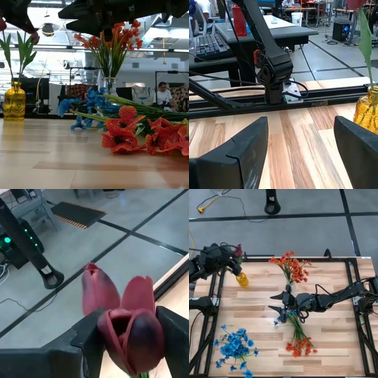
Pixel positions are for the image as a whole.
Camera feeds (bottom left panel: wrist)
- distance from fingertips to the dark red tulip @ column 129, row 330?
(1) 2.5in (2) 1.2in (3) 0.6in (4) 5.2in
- (2)
